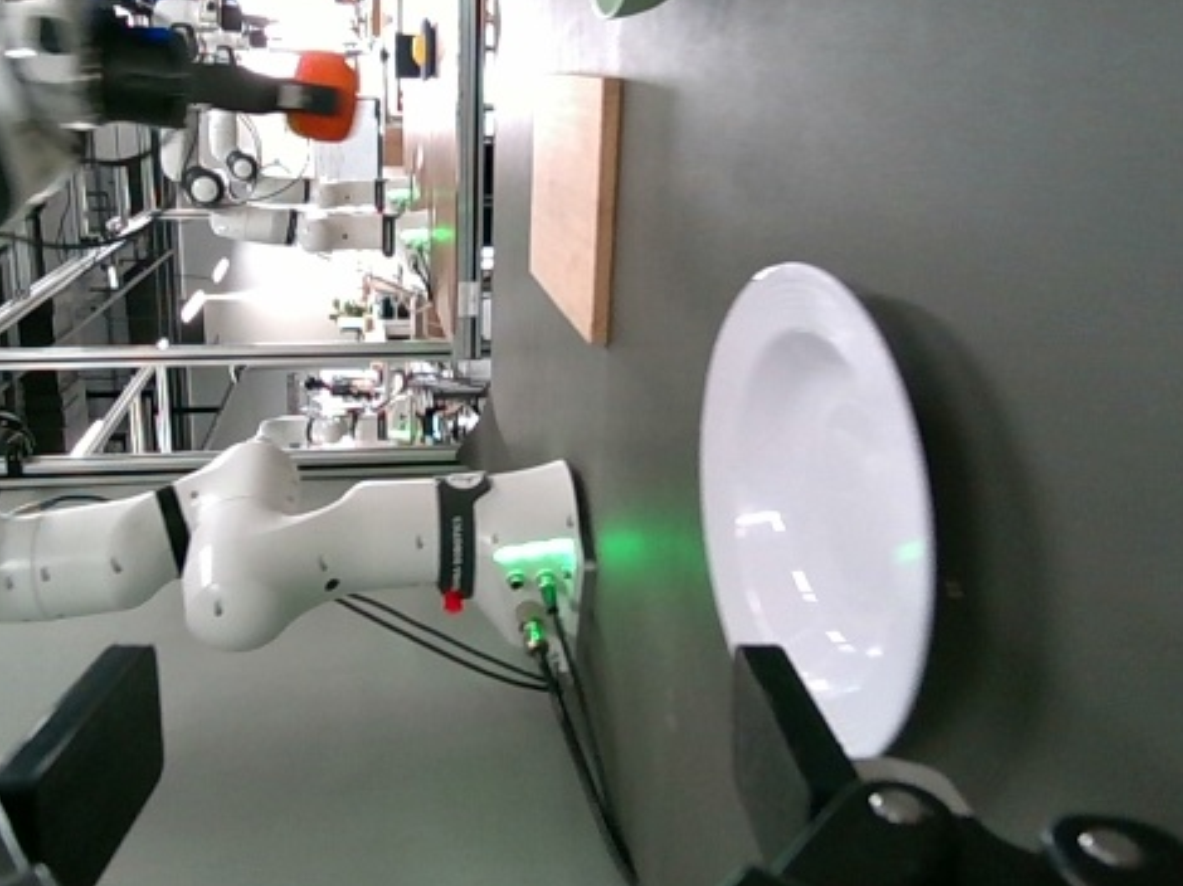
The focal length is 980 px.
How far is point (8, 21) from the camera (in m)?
0.638
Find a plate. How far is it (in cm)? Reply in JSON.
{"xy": [816, 494], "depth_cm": 46.5}
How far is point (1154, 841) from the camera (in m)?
0.095
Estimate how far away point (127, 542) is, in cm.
94.2
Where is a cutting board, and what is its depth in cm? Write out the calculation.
Position in the image: (575, 109)
Edge pixels: (566, 319), (579, 75)
Apparent size = √((579 − 566)² + (319 − 75)²) = 244 px
True size ≈ 24.0 cm
Depth = focal length × true size / apparent size = 980 × 24.0 / 244 = 96.4 cm
